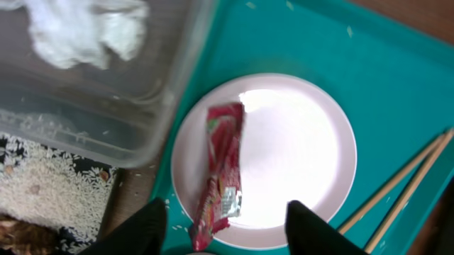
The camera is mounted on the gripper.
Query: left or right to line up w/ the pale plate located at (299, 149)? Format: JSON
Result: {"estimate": "right"}
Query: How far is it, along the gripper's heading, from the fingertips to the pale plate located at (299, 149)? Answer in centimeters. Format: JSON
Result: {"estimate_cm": 14.1}
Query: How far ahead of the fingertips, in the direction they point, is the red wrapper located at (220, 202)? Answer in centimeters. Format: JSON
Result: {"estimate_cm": 10.6}
